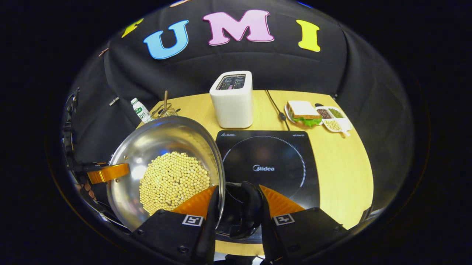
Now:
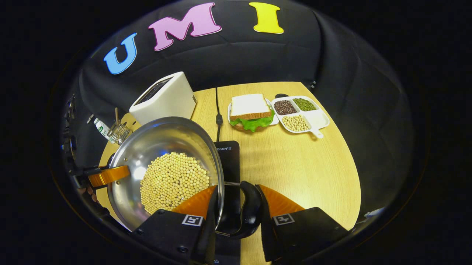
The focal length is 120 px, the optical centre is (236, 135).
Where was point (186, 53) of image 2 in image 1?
[239, 54]
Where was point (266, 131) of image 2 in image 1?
[314, 129]
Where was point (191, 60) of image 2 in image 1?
[244, 61]
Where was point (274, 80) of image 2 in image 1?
[307, 90]
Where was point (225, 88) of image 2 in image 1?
[274, 92]
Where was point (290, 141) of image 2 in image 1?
[329, 137]
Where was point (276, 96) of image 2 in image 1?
[315, 105]
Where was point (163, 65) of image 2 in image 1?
[215, 60]
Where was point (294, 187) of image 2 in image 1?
[335, 164]
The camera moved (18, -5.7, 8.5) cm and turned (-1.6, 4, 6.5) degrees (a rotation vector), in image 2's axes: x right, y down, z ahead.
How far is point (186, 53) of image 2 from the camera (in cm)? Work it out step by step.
Same point in image 1: (239, 54)
Lens distortion: too large to triangulate
Estimated depth: about 43.7 cm
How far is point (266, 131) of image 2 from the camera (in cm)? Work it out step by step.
Same point in image 1: (314, 129)
Lens distortion: too large to triangulate
Estimated depth: about 30.1 cm
